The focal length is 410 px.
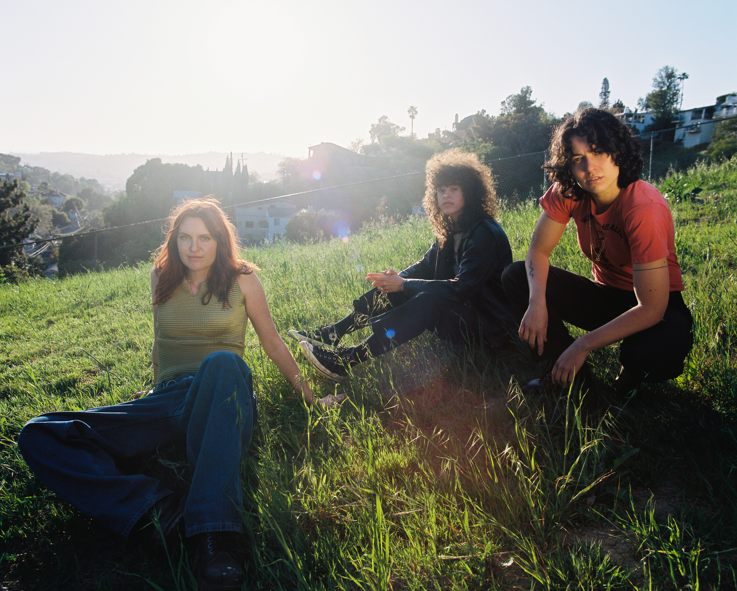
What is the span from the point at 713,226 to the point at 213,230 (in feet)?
16.4

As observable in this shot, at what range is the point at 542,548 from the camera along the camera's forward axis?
1380mm

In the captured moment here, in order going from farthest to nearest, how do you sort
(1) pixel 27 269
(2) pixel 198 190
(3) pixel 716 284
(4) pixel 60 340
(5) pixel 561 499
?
1. (2) pixel 198 190
2. (1) pixel 27 269
3. (4) pixel 60 340
4. (3) pixel 716 284
5. (5) pixel 561 499

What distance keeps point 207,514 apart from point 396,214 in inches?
444

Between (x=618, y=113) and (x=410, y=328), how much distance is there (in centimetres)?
164

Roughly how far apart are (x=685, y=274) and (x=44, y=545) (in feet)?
14.1

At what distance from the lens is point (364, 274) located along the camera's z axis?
4.71m

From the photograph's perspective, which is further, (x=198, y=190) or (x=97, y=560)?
(x=198, y=190)

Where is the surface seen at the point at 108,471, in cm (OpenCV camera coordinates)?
(-110, 74, 172)

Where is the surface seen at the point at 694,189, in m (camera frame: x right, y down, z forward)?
(4.61, -1.50, 5.75)

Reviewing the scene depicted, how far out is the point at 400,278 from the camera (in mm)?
2928

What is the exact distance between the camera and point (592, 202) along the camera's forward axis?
2109 millimetres

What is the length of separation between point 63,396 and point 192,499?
8.02 ft

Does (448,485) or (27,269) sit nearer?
(448,485)

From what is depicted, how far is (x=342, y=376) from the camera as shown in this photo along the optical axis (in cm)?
260

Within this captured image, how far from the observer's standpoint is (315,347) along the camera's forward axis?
2668 mm

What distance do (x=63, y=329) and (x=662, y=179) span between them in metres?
10.2

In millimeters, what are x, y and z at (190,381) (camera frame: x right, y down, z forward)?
(-904, 440, 2062)

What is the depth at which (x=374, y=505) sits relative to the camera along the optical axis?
5.20 feet

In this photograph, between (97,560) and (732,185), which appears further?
(732,185)

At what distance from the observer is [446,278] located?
309 centimetres

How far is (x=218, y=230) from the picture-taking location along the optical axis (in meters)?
2.37

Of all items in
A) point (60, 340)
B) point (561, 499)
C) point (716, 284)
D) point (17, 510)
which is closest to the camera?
point (561, 499)
